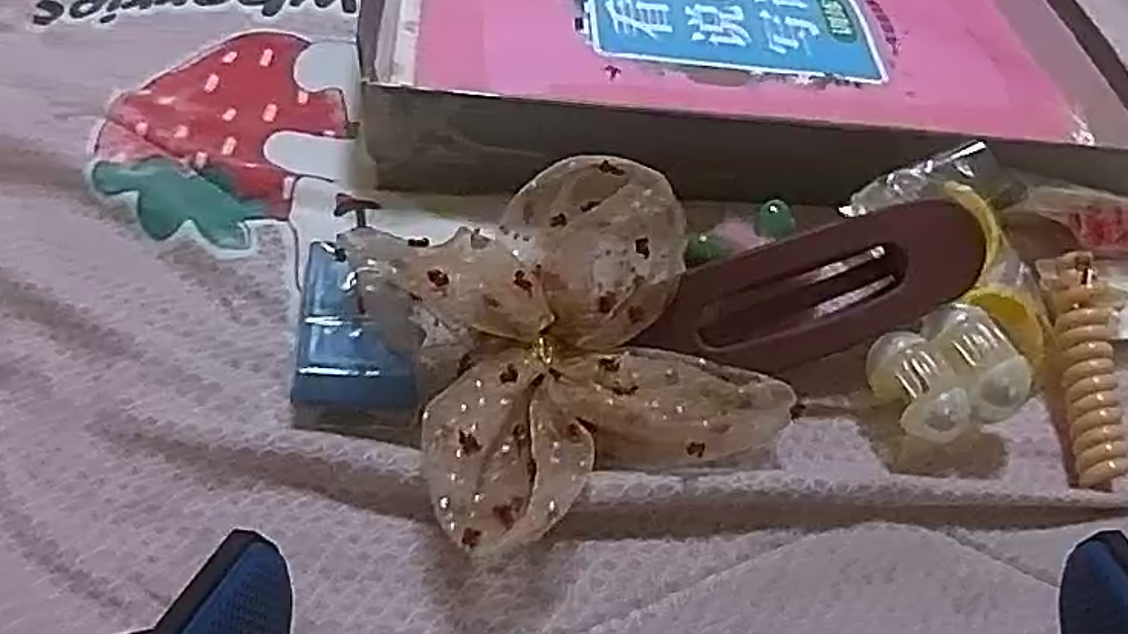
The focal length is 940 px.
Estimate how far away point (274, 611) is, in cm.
10.2
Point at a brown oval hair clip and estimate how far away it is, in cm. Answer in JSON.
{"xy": [824, 278], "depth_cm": 25.6}
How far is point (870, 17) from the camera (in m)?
0.405
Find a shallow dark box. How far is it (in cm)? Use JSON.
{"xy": [518, 148], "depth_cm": 27.7}
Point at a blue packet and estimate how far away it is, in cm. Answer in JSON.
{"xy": [343, 347], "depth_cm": 21.6}
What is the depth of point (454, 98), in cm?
26.1
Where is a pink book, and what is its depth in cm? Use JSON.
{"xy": [748, 34], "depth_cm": 37.7}
